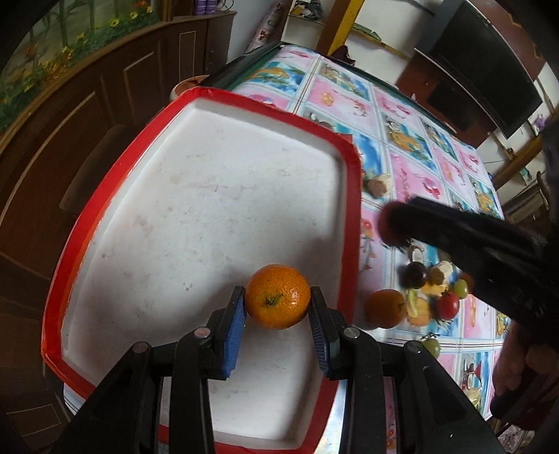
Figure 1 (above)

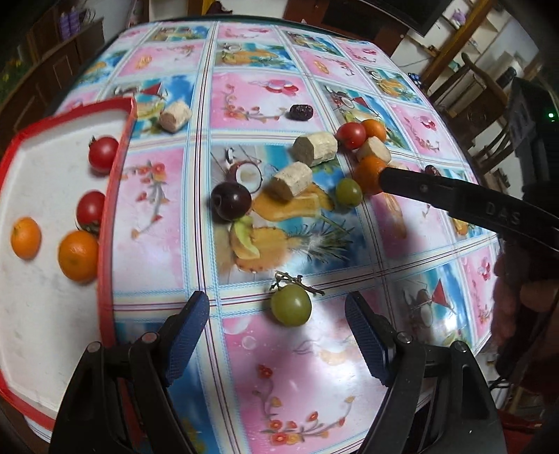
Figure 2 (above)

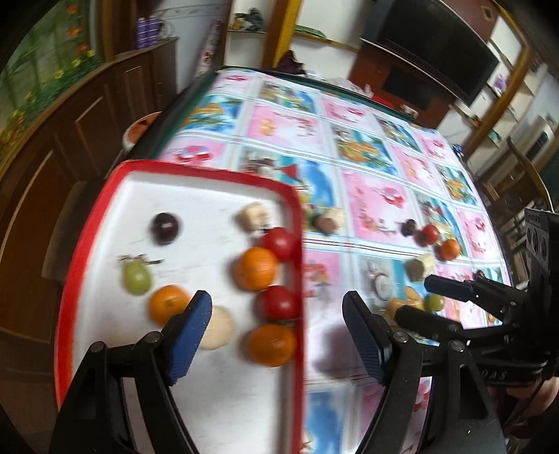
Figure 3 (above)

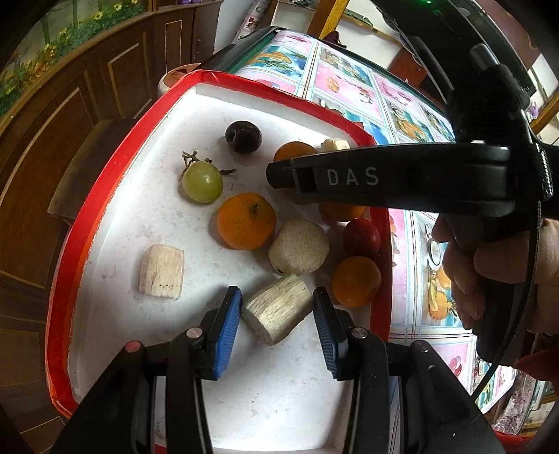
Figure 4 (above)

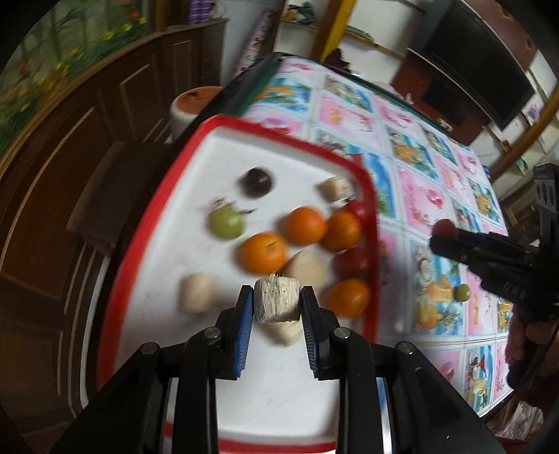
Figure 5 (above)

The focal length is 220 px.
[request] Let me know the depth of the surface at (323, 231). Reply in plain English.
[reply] From where the picture was taken, the surface at (323, 231) is about 184 millimeters away.
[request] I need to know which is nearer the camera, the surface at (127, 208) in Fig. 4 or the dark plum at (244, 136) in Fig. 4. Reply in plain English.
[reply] Of the surface at (127, 208) in Fig. 4 and the dark plum at (244, 136) in Fig. 4, the camera is closer to the surface at (127, 208) in Fig. 4.
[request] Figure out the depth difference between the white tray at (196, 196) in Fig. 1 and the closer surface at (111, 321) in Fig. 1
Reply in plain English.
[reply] Relative to the camera, the white tray at (196, 196) in Fig. 1 is deeper than the surface at (111, 321) in Fig. 1 by 56 millimeters.
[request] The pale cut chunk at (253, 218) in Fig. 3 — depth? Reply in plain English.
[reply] In camera coordinates, the pale cut chunk at (253, 218) in Fig. 3 has a depth of 194 millimeters.
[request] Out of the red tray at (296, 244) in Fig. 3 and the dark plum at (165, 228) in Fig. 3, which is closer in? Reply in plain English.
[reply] Out of the red tray at (296, 244) in Fig. 3 and the dark plum at (165, 228) in Fig. 3, closest to the camera is the dark plum.
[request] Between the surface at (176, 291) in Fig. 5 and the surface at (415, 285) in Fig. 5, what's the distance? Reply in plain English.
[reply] The direct distance between the surface at (176, 291) in Fig. 5 and the surface at (415, 285) in Fig. 5 works out to 252 millimeters.
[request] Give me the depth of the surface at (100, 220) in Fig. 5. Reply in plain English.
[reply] The surface at (100, 220) in Fig. 5 is at a depth of 427 millimeters.
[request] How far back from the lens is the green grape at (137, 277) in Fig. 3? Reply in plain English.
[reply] In camera coordinates, the green grape at (137, 277) in Fig. 3 has a depth of 140 millimeters.
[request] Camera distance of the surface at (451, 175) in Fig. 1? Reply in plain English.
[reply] The camera sees the surface at (451, 175) in Fig. 1 at a depth of 330 millimeters.
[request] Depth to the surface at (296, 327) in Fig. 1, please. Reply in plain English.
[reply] The distance from the camera to the surface at (296, 327) in Fig. 1 comes out to 145 millimeters.
